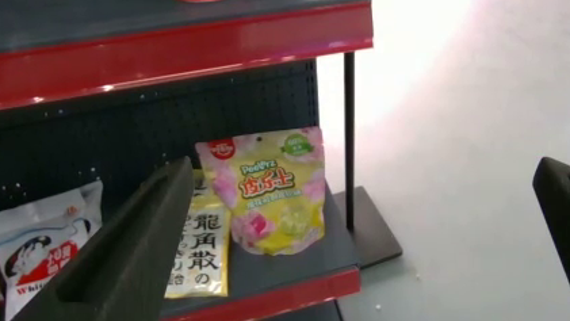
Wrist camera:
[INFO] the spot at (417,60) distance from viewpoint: 217.4 centimeters
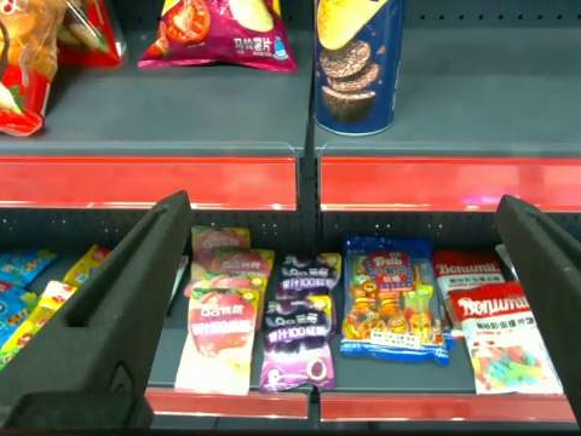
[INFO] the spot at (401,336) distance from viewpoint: 59.2 centimeters
